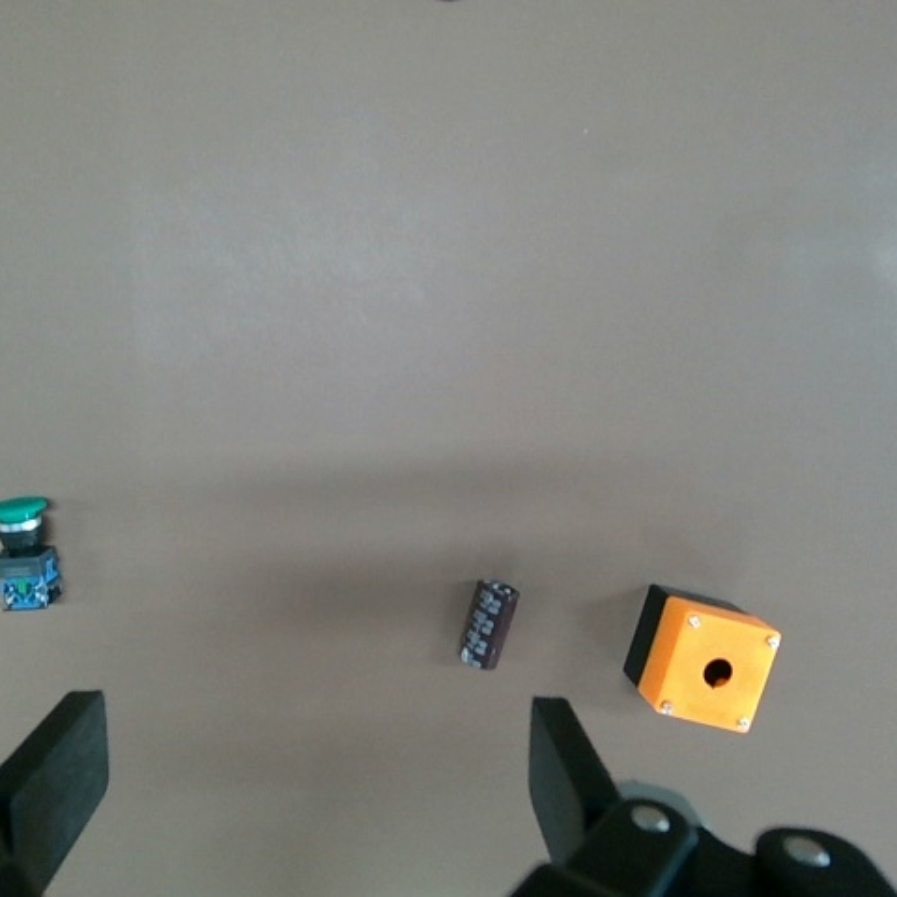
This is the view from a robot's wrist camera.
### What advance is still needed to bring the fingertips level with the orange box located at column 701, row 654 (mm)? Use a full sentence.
Along where the gripper points, the separation between its tips and the orange box located at column 701, row 654 is 326 mm.

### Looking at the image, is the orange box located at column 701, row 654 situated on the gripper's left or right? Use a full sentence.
To reach the orange box located at column 701, row 654, the hand has to go right.

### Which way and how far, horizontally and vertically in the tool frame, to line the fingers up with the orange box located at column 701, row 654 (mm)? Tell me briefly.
Shift 244 mm right and 122 mm down.

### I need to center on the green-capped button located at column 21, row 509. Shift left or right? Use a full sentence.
The green-capped button located at column 21, row 509 lies to the gripper's left.

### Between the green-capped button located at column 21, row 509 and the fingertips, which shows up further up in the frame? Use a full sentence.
In the frame, the green-capped button located at column 21, row 509 appears further up.

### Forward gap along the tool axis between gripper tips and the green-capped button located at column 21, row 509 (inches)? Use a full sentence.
The remaining forward travel before the fingers are even with the green-capped button located at column 21, row 509 is 13.7 in.

